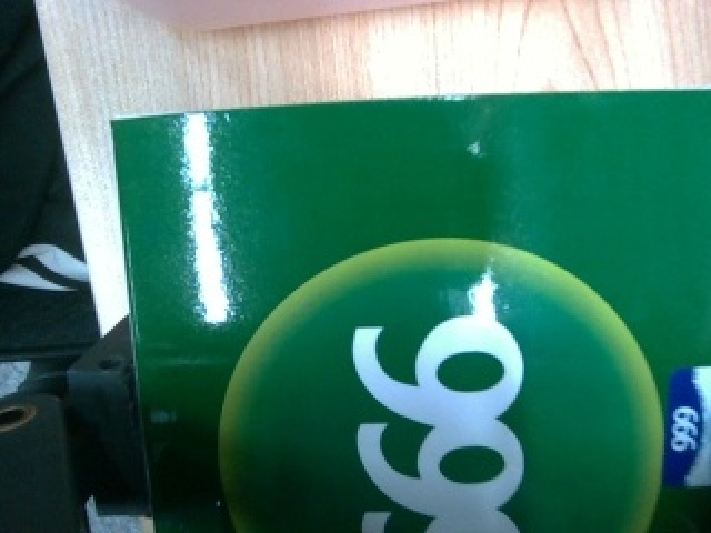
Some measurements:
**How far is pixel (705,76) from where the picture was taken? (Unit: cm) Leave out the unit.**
13

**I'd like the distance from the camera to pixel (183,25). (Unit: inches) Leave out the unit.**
5

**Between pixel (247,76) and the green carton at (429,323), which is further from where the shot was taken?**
pixel (247,76)

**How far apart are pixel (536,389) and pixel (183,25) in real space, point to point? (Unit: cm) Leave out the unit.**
12

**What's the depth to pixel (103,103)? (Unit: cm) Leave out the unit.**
13

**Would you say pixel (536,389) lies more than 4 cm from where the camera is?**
yes

